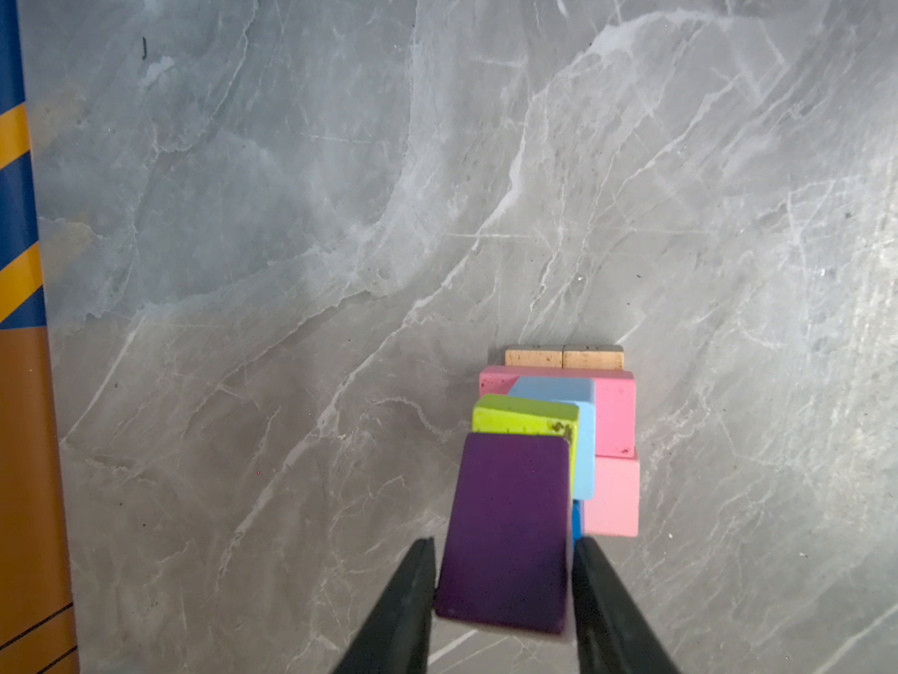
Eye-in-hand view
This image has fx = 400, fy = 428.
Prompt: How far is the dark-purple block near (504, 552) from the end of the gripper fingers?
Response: 0.6 centimeters.

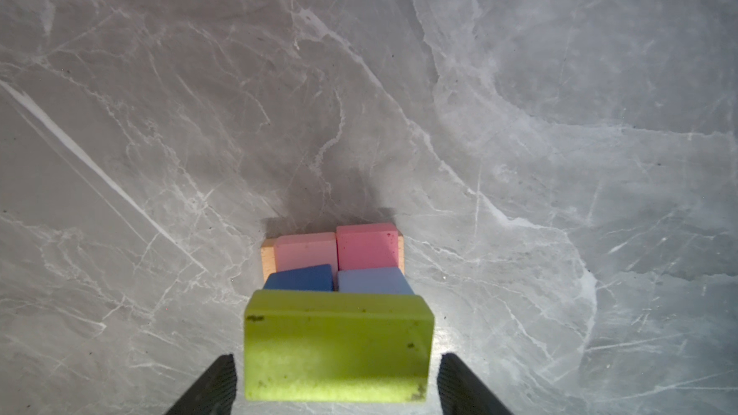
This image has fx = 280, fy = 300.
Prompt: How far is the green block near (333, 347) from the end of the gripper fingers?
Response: 1.2 centimeters.

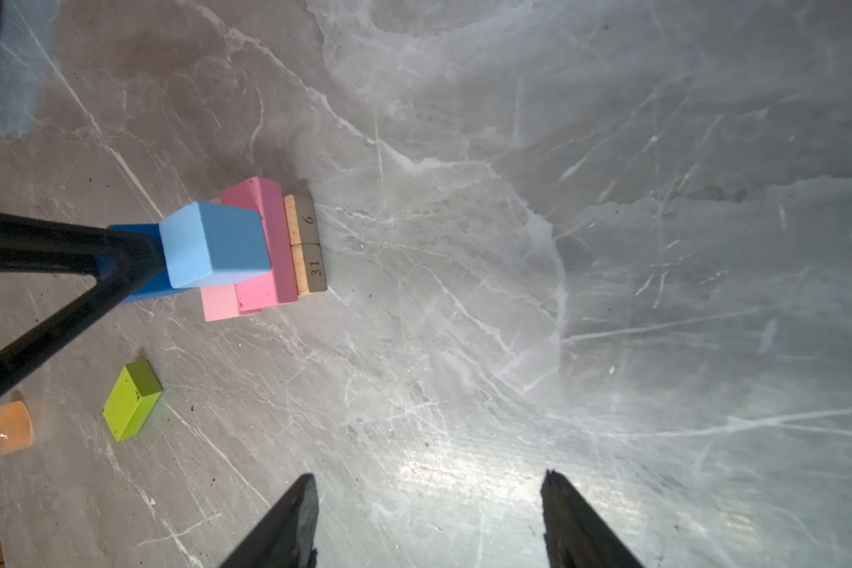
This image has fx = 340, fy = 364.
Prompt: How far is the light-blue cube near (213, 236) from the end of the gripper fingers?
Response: 12.8 centimeters.

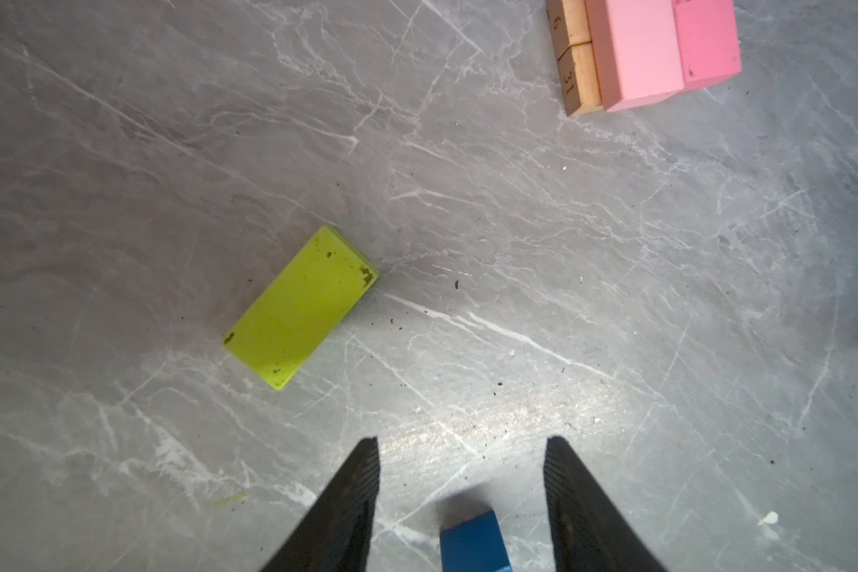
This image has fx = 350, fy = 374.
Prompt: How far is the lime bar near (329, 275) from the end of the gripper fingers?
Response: 8.6 centimeters.

